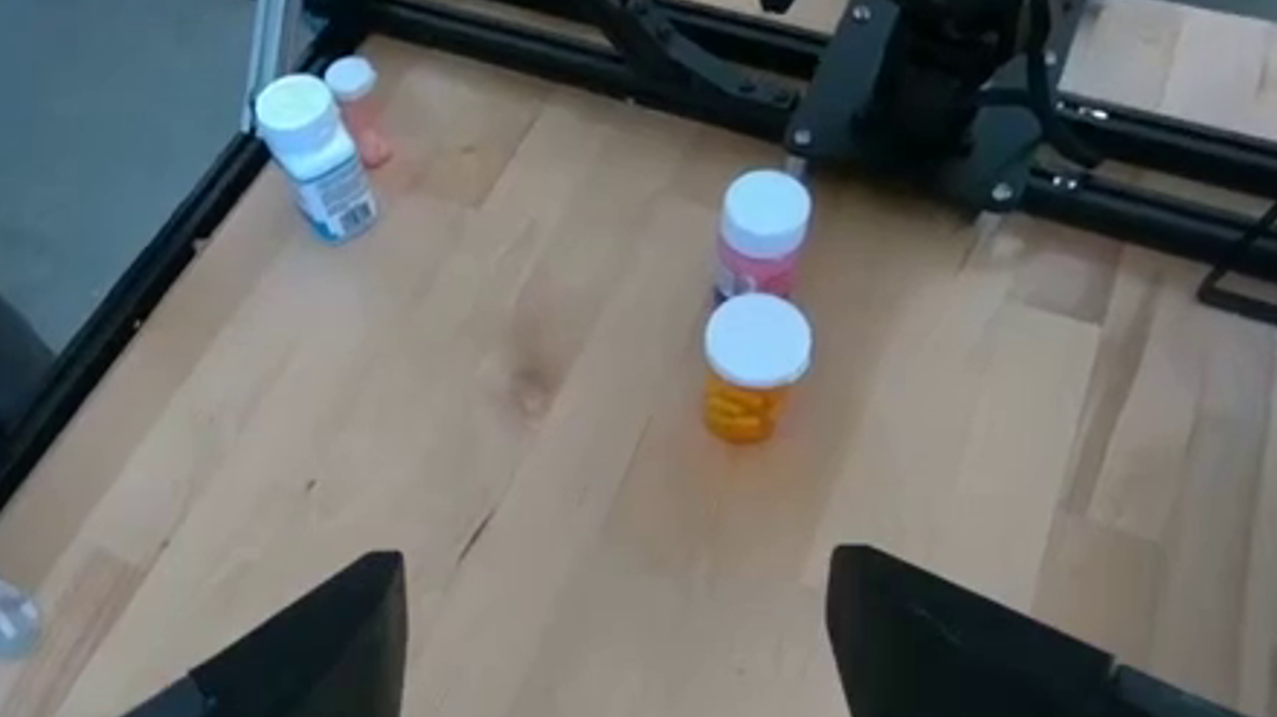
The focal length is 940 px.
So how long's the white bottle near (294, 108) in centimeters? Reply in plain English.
Roughly 9.1 centimeters.
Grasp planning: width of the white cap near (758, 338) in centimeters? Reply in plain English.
Just about 4.4 centimeters.
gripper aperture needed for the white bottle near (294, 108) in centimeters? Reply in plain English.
Around 3.8 centimeters across.
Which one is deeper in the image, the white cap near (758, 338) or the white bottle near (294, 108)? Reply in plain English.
The white bottle is deeper.
